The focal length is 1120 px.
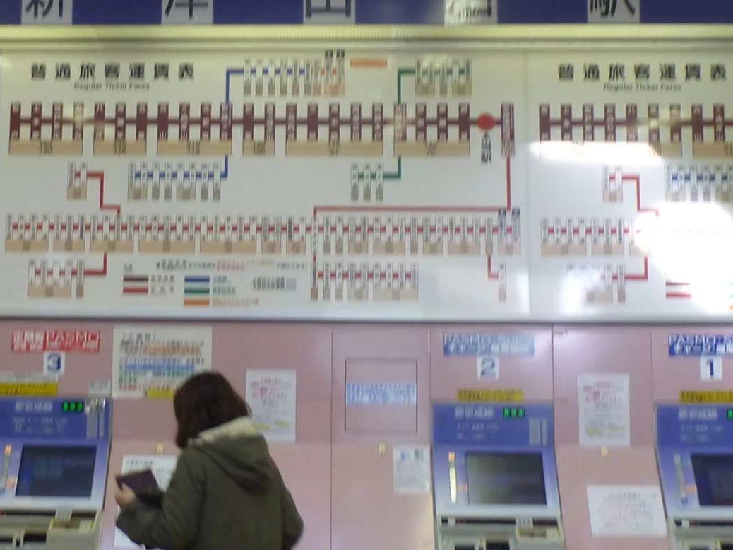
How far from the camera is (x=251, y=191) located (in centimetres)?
389

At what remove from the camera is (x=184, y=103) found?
12.8ft

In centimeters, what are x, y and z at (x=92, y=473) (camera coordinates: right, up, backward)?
(-92, -66, -374)

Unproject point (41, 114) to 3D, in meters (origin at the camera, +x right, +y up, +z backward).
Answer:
(-1.16, 0.57, -3.88)

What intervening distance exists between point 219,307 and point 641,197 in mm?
1507

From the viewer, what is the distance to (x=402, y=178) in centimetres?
390

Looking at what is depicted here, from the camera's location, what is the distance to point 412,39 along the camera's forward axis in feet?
12.9

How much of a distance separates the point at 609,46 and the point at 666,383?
118cm

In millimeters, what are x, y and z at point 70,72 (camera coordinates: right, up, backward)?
(-1058, 724, -3891)

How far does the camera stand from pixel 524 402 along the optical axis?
3.86 m

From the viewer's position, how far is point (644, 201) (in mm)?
3938

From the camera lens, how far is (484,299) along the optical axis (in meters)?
3.89

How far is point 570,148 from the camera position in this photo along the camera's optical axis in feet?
12.9

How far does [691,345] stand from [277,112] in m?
1.62

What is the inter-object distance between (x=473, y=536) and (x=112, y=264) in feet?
4.95

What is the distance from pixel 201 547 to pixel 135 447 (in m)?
0.99

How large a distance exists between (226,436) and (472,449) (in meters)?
1.18

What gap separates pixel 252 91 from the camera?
154 inches
